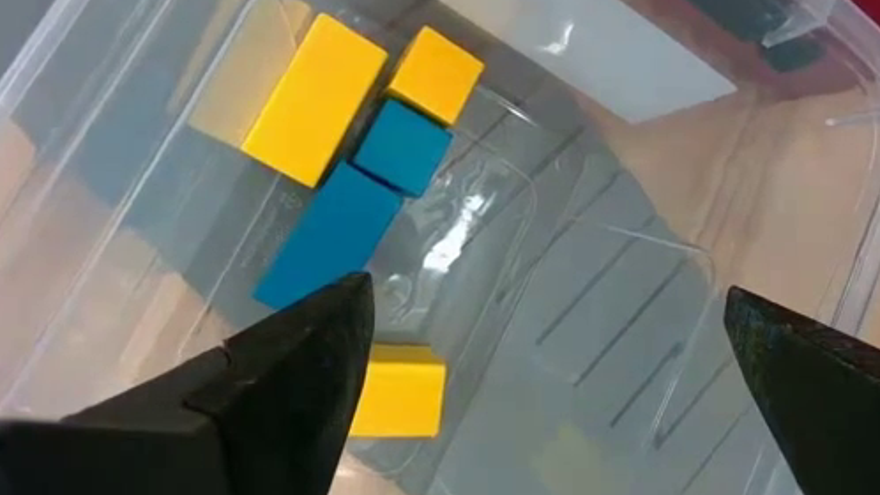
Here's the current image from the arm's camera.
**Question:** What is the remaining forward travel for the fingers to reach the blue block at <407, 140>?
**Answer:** 5.6 inches

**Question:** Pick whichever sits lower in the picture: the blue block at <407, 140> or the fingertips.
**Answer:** The fingertips

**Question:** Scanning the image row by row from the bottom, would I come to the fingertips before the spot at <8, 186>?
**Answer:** Yes

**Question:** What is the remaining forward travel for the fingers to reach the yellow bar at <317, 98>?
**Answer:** 4.8 inches

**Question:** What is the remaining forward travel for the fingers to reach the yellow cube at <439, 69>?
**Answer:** 6.0 inches

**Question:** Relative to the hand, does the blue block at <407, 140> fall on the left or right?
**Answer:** Left

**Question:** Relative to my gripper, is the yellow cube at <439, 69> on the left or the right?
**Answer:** Left

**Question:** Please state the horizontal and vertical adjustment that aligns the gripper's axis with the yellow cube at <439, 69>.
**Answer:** Left 1.3 inches; up 0.9 inches

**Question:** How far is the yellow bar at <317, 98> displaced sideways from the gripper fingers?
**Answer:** Left 3.1 inches

